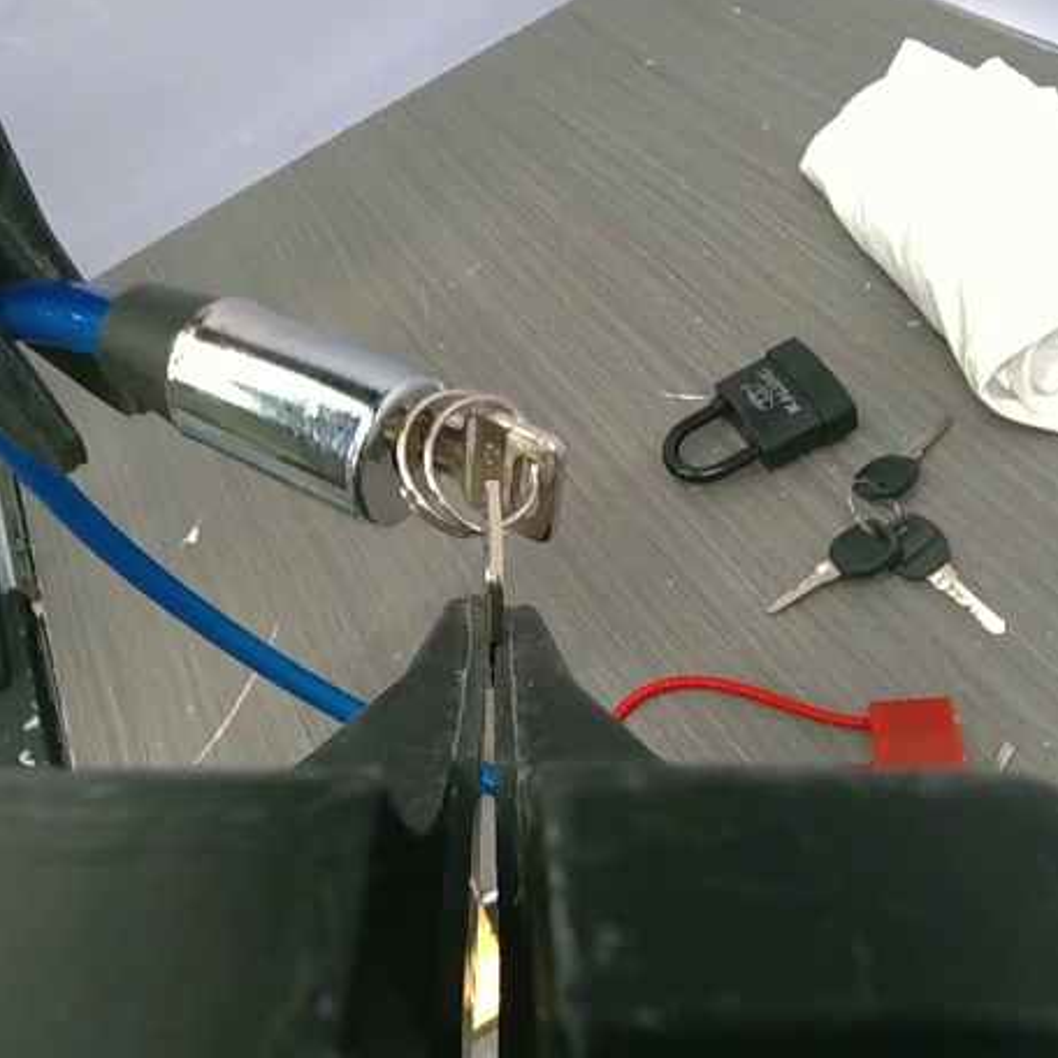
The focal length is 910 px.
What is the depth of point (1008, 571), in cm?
38.3
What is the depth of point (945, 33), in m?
0.596
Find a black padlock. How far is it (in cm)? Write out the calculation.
Location: (787, 407)
Edges: (677, 475), (834, 376)
Span in the image = sqrt((834 - 677)**2 + (475 - 376)**2) = 186 px
Actual span ~ 8.7 cm
Distance = focal length * actual span / span in the image = 910 * 8.7 / 186 = 42.6 cm
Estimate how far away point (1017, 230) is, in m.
0.419
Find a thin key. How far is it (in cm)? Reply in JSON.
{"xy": [885, 476], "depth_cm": 41.3}
